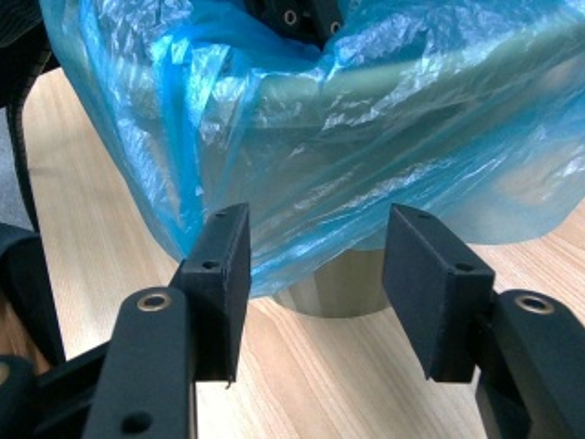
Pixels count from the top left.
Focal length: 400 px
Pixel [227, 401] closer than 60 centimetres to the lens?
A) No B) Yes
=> B)
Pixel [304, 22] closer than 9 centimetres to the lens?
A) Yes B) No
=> B)
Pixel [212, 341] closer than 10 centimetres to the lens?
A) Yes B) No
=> A)
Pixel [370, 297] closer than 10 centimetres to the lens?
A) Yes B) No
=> B)
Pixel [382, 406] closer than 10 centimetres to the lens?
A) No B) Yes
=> A)
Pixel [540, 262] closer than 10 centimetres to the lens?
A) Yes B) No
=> B)
